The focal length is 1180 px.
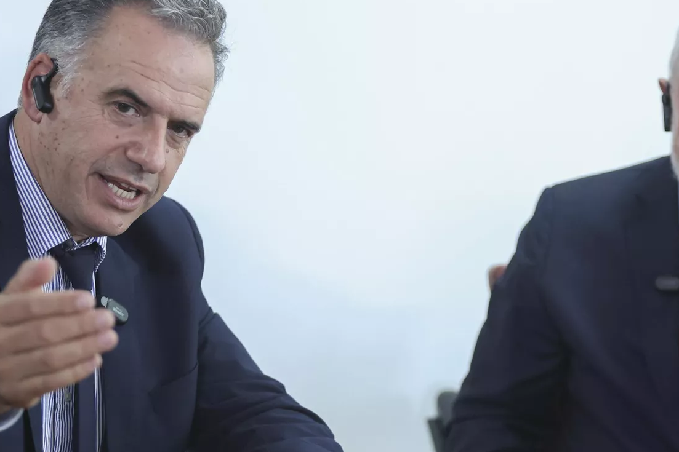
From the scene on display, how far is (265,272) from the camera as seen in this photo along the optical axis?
3.28 m

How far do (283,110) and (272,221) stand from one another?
0.31 m

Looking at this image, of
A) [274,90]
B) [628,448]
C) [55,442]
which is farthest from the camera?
[274,90]

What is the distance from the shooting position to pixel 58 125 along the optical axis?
5.48ft

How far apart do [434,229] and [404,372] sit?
42cm

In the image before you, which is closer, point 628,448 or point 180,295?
point 180,295

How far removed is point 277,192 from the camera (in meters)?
3.26

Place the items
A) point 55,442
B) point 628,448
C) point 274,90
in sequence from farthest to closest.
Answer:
point 274,90, point 628,448, point 55,442

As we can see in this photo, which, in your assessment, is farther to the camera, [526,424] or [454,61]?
[454,61]

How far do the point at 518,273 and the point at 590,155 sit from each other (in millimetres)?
1187

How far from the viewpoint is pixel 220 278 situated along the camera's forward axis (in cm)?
325

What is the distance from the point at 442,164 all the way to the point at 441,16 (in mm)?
416

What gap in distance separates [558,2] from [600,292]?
1.35m

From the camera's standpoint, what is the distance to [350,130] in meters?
3.29

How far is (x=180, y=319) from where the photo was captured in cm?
181

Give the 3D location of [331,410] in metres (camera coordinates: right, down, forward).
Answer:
(-0.02, 0.53, 3.36)

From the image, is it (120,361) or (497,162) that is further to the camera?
(497,162)

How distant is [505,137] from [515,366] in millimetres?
1223

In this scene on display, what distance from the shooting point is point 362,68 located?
329 centimetres

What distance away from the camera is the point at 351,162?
10.8 ft

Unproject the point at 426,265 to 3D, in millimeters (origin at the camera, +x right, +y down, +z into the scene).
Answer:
(252, 115, 3402)

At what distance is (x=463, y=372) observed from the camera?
3438 mm

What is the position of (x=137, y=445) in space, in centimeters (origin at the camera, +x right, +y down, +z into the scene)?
(-29, 32, 172)
